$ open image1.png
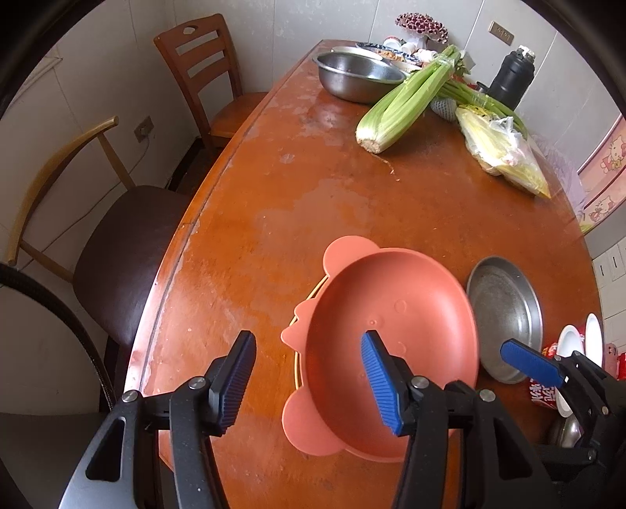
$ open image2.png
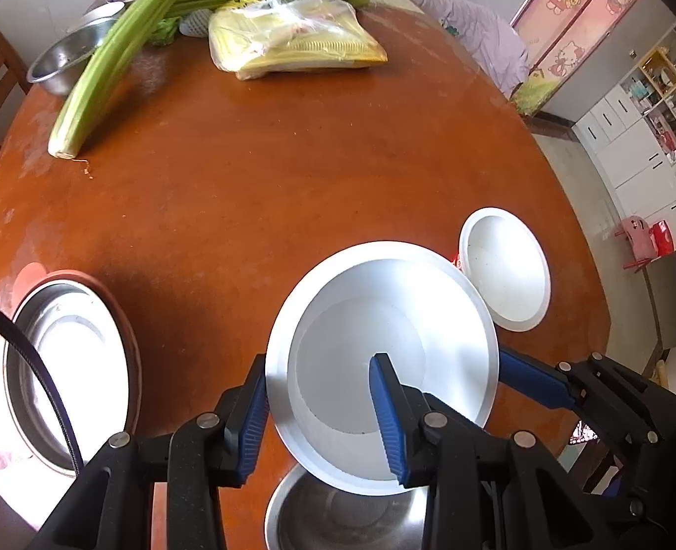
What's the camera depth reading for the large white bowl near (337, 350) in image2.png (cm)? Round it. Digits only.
15
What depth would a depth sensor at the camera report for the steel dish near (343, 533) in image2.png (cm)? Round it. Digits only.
18
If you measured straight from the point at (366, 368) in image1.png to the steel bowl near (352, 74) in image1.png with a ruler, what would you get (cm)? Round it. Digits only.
38
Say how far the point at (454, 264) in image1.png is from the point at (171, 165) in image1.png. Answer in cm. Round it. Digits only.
125
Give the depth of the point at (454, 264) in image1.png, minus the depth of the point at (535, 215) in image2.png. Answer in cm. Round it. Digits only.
-11
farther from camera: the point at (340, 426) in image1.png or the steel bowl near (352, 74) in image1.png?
steel bowl near (352, 74) in image1.png
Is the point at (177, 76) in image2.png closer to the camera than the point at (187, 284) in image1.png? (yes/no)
no
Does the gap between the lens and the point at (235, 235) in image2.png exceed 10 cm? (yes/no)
yes
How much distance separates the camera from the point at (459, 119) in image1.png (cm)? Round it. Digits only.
31
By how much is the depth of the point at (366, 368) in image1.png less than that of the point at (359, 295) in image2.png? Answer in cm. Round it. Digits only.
5
